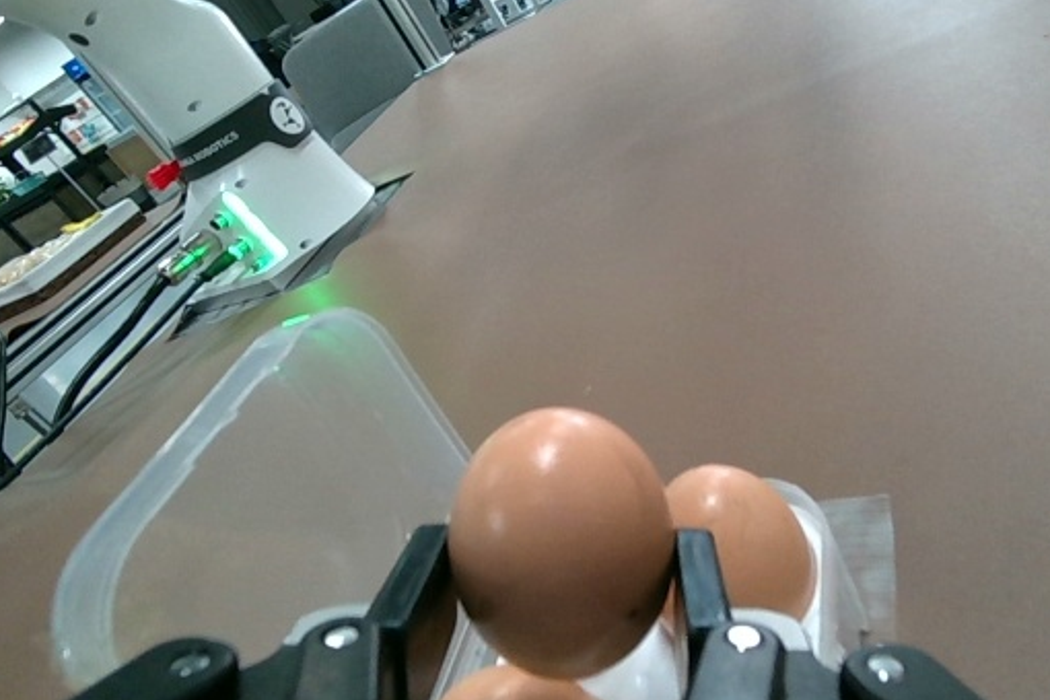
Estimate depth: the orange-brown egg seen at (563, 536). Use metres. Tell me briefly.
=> 0.137 metres or so.
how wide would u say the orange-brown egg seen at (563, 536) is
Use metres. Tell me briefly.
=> About 0.040 metres across.
